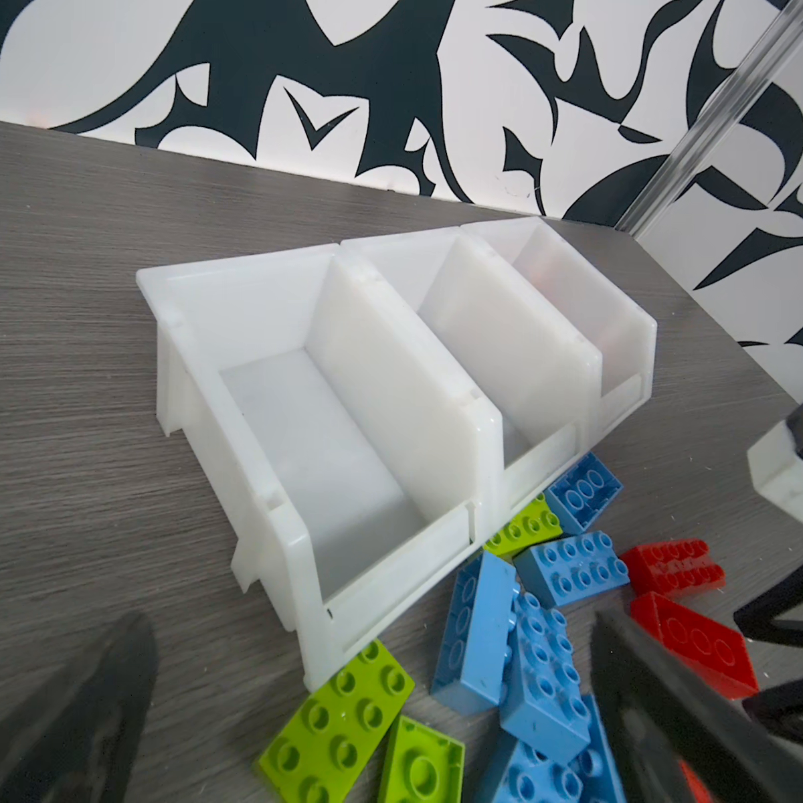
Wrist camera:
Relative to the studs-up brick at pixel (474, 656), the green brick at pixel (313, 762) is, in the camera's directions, 69 mm to the left, 17 mm down and 35 mm back.
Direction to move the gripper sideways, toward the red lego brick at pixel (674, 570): right.
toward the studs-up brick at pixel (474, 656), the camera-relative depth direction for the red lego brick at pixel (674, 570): closer
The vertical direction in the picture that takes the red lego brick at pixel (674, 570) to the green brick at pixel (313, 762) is down.
